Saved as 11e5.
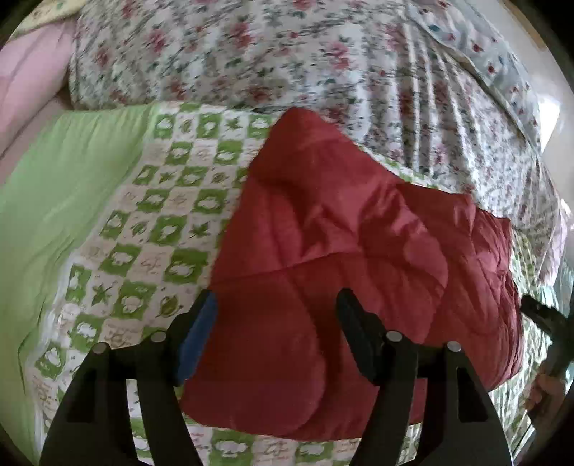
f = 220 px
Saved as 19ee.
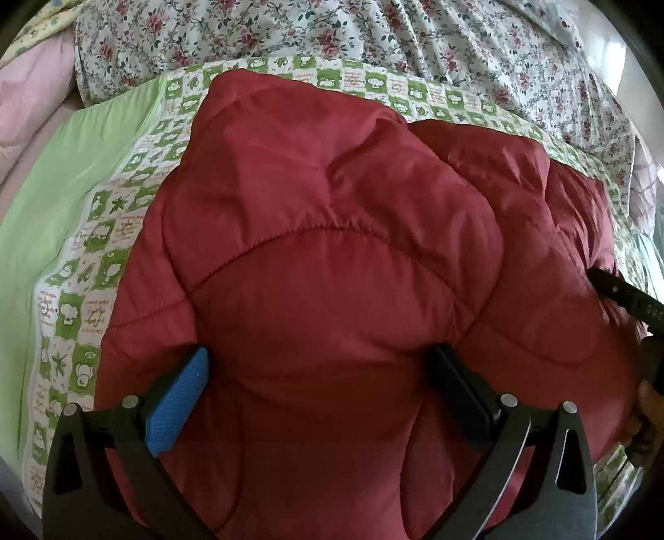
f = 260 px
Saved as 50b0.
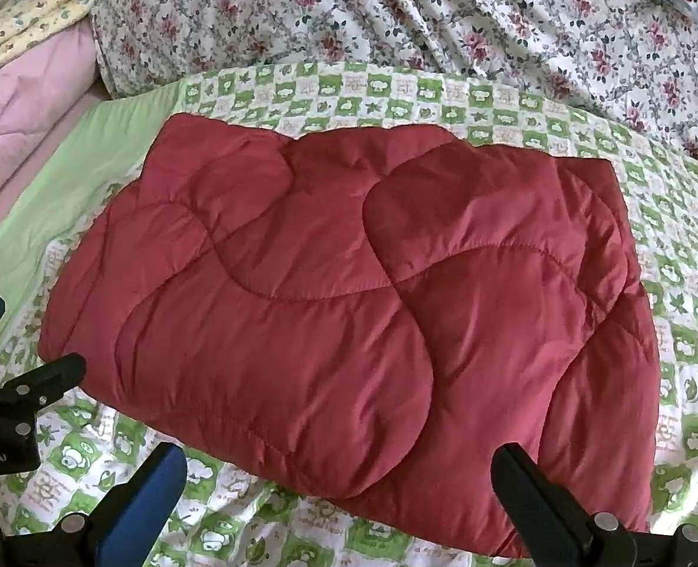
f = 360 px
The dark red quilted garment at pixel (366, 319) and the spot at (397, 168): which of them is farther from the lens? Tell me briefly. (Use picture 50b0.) The farther one is the spot at (397, 168).
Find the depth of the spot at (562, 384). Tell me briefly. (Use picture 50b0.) I'd estimate 159 mm.
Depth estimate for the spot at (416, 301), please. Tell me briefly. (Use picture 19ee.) Depth: 102 mm.
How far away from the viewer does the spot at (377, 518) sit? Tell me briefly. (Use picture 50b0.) I'd say 154 mm.
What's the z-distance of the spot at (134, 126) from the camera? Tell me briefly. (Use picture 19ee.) It's roughly 317 mm from the lens.
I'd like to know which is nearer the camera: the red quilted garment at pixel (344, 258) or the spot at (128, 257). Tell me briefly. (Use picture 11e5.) It's the red quilted garment at pixel (344, 258).
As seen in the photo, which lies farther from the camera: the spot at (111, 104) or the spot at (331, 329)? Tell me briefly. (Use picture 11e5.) That would be the spot at (111, 104).
